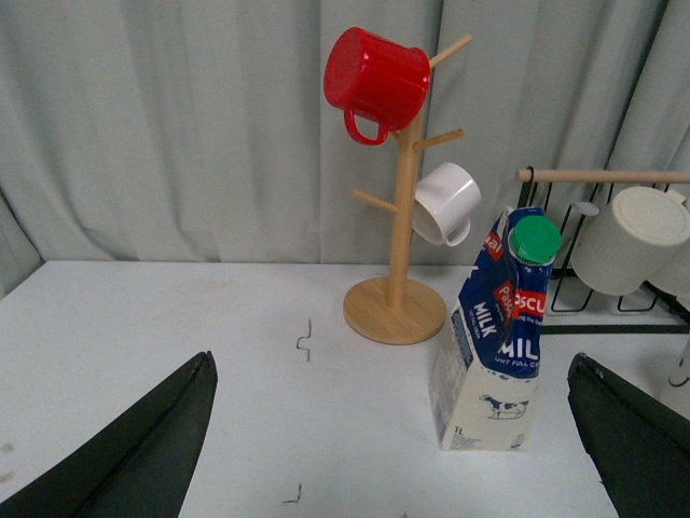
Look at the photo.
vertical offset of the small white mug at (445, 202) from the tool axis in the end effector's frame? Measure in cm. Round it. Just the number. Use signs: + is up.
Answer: -10
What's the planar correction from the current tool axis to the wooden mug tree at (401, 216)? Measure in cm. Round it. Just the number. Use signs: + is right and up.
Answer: [5, -11]
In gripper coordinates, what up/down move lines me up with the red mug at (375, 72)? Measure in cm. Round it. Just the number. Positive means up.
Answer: 3
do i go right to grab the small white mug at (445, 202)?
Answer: Yes.
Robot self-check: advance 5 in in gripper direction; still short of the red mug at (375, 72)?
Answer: Yes.
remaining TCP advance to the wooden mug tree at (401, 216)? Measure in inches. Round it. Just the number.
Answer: 13
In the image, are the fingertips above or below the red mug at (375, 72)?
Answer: Below.
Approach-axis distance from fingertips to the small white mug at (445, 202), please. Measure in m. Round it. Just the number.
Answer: 0.35
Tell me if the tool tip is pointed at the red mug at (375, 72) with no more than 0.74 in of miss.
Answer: No.
